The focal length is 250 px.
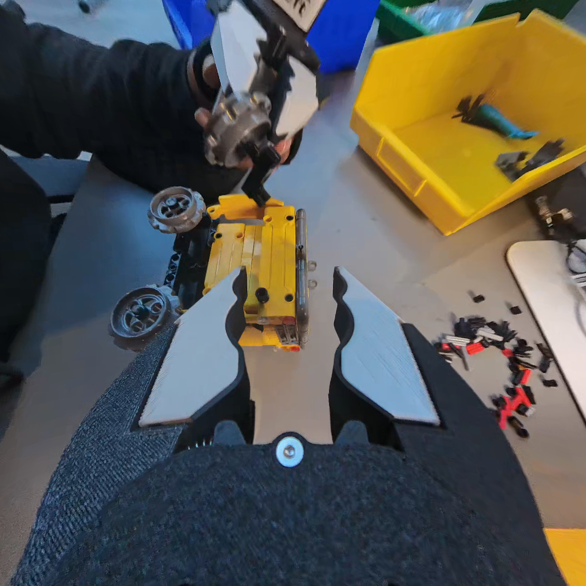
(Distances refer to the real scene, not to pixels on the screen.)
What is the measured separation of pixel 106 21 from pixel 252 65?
2751 mm

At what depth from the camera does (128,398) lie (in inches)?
2.59

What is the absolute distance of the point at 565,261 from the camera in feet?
0.956

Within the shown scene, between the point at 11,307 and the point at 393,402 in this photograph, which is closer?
the point at 393,402

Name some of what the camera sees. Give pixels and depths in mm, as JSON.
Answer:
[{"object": "bin", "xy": [412, 177], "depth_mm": 284}, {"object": "yellow model", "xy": [269, 241], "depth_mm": 171}, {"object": "tabletop", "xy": [364, 222], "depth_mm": 304}]

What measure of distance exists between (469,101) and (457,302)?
36.3 cm

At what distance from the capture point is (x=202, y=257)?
0.179 meters

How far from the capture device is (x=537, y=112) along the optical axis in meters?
0.370

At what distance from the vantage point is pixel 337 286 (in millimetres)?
126

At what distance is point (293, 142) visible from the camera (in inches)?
8.32

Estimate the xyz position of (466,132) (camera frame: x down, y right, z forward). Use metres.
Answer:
(-0.250, 0.270, 0.383)

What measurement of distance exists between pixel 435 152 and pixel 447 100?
10.1 cm

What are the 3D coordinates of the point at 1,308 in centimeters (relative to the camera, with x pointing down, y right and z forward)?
(1.4, -25.3, 21.4)

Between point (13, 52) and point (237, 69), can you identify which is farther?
point (13, 52)

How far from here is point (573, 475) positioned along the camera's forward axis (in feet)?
0.680

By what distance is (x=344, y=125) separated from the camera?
0.378 meters

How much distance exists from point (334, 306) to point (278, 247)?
113 millimetres
